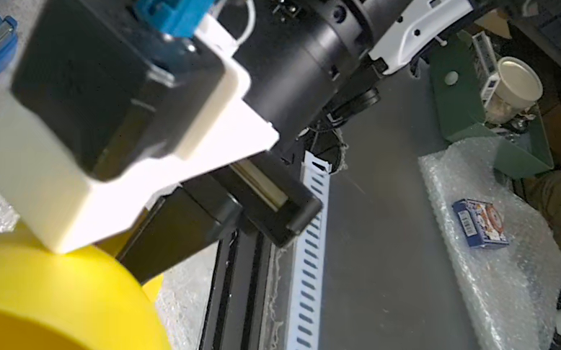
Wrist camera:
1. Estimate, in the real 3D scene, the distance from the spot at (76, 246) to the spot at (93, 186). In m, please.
Around 0.017 meters, point to point.
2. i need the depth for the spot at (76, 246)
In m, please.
Around 0.101 meters.
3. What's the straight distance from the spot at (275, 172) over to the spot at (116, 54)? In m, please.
approx 0.092 meters
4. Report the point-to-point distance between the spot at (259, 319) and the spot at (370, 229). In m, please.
Close to 0.197 meters.
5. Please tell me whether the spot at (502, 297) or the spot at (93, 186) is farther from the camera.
The spot at (502, 297) is farther.
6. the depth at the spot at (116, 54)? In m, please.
0.083 meters or so.
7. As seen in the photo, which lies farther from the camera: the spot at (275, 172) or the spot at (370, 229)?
Looks like the spot at (370, 229).
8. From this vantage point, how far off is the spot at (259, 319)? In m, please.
Maybe 0.461 meters.
